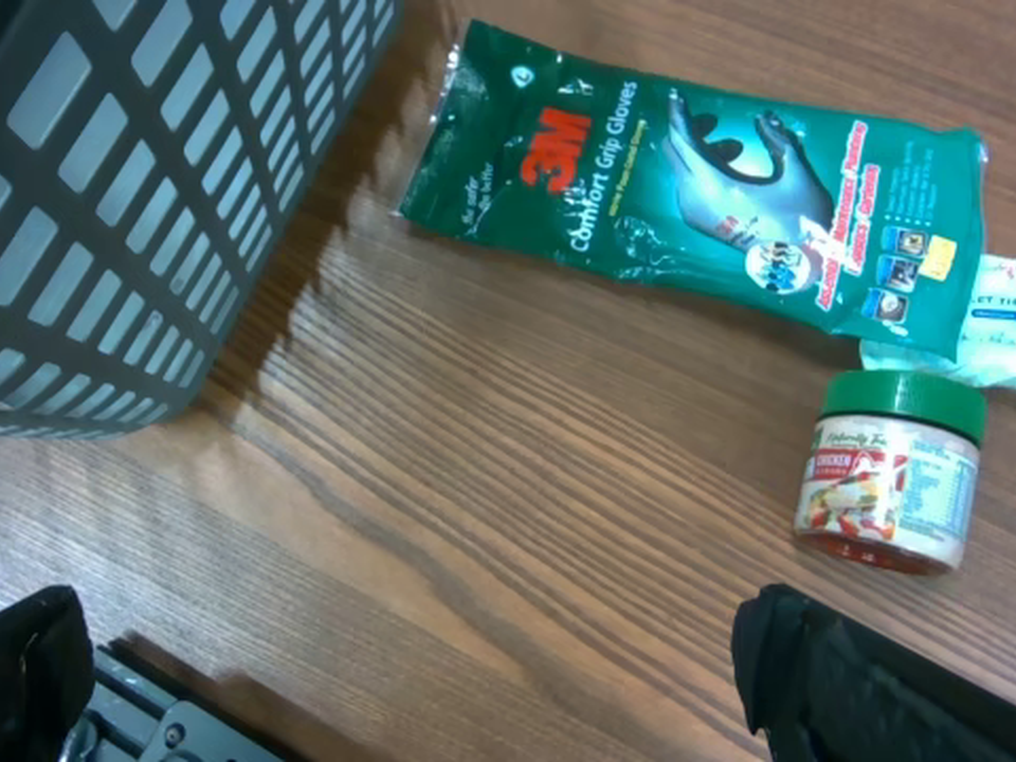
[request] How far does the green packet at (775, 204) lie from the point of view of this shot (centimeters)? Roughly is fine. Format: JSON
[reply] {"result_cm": 37}
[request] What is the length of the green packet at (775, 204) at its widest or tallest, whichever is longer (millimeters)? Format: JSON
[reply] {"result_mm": 295}
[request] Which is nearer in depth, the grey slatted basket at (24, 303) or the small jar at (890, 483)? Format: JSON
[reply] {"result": "grey slatted basket"}
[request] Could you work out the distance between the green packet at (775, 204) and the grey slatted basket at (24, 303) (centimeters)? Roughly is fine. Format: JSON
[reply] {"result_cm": 36}
